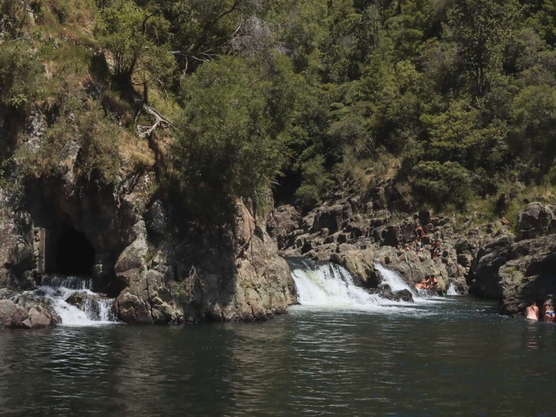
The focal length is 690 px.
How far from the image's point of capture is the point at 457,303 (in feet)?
141

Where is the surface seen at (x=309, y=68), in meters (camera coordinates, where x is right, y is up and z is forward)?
(2.67, 12.00, 59.03)

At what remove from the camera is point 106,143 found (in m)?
31.5

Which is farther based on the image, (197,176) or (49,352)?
(197,176)

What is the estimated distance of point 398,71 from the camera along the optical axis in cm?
7557

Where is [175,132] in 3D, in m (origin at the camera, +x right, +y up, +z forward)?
(-4.76, 3.54, 31.94)

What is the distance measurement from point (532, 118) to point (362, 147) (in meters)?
34.5

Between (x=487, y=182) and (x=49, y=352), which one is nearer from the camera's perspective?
(x=49, y=352)

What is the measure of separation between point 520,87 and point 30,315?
175 ft

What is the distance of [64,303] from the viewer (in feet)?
95.3

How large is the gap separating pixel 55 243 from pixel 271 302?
1125cm

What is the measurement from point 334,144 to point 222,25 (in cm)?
3615

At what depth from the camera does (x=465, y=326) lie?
3111cm

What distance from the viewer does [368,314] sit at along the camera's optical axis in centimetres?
3588

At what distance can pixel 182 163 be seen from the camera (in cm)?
3164

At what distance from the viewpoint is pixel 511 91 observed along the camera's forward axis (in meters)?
65.6

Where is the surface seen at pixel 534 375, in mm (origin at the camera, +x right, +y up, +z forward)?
(7537, -4899, 20222)

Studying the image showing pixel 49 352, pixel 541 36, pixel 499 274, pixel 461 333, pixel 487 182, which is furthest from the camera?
pixel 541 36

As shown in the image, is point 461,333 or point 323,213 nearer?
point 461,333

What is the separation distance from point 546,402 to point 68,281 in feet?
73.1

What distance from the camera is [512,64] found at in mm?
71511

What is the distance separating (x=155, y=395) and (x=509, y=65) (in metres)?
64.1

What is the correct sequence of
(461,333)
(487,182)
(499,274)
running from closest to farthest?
(461,333), (499,274), (487,182)
